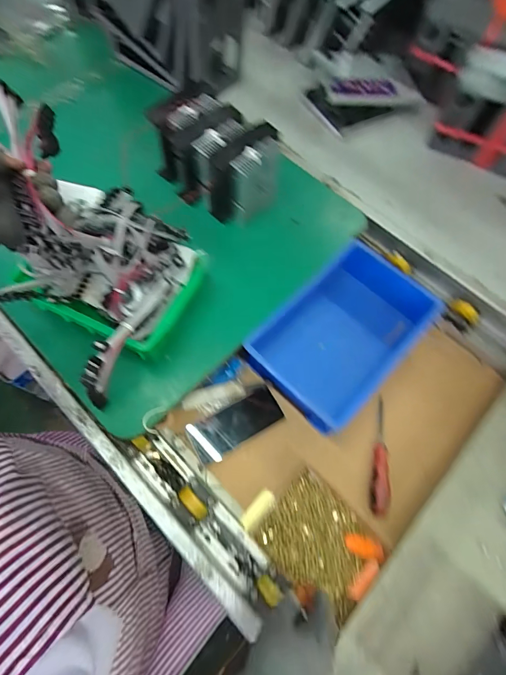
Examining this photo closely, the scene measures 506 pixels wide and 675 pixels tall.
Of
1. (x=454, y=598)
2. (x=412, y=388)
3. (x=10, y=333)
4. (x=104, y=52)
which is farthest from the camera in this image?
(x=104, y=52)

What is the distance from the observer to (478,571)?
45.6 cm

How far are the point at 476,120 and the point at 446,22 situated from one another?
32.1cm

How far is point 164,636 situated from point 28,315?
48.3 cm

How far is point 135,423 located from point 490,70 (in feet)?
2.89

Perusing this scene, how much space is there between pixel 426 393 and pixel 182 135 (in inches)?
24.10

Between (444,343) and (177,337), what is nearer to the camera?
(177,337)

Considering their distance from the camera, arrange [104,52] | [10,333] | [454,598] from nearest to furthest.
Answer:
[454,598]
[10,333]
[104,52]

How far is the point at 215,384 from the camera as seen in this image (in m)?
0.61

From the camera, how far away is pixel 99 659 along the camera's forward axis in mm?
199

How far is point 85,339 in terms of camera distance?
1.834 feet

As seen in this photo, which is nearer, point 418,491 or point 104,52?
point 418,491

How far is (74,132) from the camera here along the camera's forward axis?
2.577ft

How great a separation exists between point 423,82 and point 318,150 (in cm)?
31.7

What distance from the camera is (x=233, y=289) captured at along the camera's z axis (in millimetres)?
619

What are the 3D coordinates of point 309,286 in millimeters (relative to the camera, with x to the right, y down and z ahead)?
(105, -94, 652)

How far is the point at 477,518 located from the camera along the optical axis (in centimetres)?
48.4

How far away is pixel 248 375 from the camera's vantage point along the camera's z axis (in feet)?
2.00

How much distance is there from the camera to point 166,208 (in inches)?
26.23

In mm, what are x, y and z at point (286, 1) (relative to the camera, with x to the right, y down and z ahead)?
(79, -786, 823)

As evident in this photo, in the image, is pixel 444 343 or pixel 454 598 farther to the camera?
pixel 444 343

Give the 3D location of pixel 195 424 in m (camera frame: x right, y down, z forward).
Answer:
(-0.096, 0.144, 0.586)

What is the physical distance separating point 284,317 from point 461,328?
327 mm
